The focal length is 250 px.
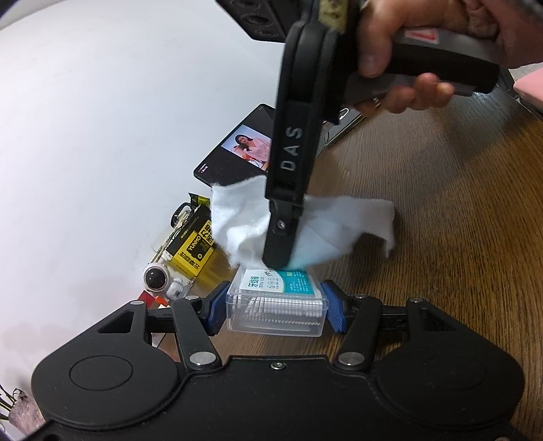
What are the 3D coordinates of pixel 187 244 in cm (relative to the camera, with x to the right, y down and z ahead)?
(-24.8, 4.8, 67.2)

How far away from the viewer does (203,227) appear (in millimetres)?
713

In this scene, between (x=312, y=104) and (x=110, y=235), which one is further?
(x=110, y=235)

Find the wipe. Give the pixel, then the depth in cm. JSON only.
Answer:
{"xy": [325, 227], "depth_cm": 14.8}

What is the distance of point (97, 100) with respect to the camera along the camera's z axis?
0.64m

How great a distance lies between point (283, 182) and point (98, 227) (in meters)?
0.71

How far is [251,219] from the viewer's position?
0.15 meters

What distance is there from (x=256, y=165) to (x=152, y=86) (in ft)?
2.02

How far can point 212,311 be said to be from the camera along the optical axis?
0.347ft

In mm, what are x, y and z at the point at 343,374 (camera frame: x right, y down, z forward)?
(17, 38, 56)

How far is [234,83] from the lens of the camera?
40.50 inches

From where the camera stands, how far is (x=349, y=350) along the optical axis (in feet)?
0.21

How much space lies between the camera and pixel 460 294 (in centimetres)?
9.9

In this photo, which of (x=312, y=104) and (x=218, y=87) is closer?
(x=312, y=104)

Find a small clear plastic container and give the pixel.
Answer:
[277, 307]

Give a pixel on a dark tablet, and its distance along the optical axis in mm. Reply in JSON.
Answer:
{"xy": [234, 152], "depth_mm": 601}

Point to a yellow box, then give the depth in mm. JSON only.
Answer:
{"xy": [193, 247], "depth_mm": 678}

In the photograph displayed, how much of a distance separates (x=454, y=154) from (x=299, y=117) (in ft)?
0.50

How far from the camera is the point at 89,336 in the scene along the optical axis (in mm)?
60

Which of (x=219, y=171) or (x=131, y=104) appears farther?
(x=131, y=104)

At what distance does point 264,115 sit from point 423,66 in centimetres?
60.9
